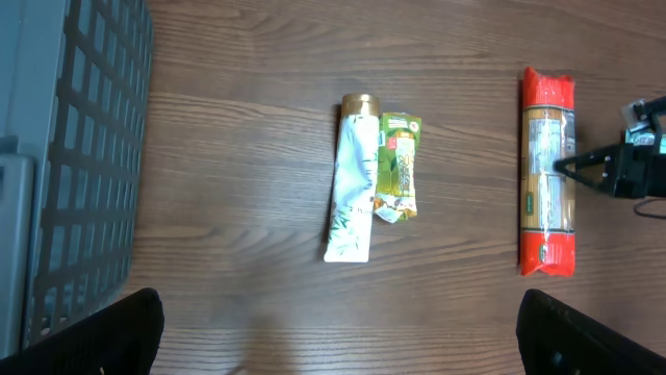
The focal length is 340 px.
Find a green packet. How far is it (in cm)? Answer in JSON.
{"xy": [399, 124], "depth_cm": 43.2}
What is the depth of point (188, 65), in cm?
42.3
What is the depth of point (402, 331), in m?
0.459
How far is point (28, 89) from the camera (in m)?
0.160
